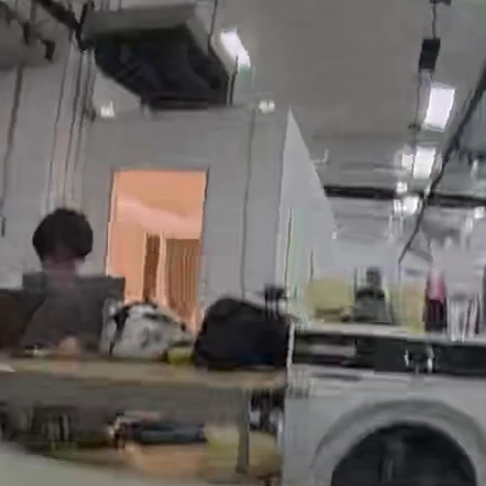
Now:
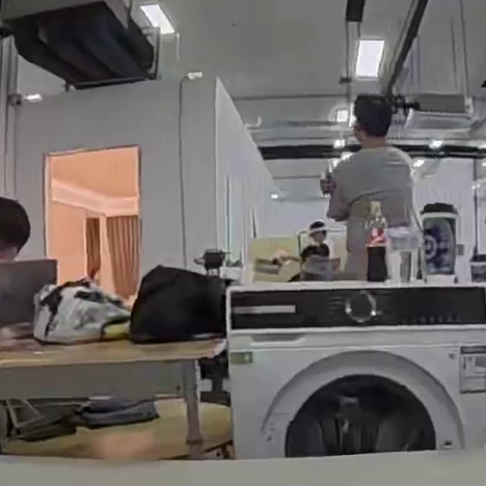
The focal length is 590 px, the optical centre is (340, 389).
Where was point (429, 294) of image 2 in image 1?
[485, 350]
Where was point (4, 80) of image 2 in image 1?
[81, 92]
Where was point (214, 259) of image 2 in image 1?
[274, 292]
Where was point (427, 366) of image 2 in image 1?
[476, 420]
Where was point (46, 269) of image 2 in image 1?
[113, 285]
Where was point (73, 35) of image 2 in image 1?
[152, 56]
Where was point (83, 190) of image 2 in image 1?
[147, 209]
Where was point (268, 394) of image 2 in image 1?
[319, 431]
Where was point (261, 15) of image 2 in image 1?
[336, 54]
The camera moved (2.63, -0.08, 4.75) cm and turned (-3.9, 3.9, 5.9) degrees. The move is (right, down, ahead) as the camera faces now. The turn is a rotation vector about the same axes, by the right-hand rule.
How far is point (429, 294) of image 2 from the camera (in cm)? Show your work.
Match in image 1: (485, 350)
Lens distortion: small
Corrected for the turn = (485, 350) rotated by (3.9, -3.9, -5.9) degrees = (437, 298)
Parallax in x = 437 − 429 = 8 px, too small to triangulate
Estimated depth ≈ 127.8 cm
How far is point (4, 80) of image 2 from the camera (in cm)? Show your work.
Match in image 1: (81, 92)
Lens distortion: too large to triangulate
Estimated depth ≈ 515.0 cm
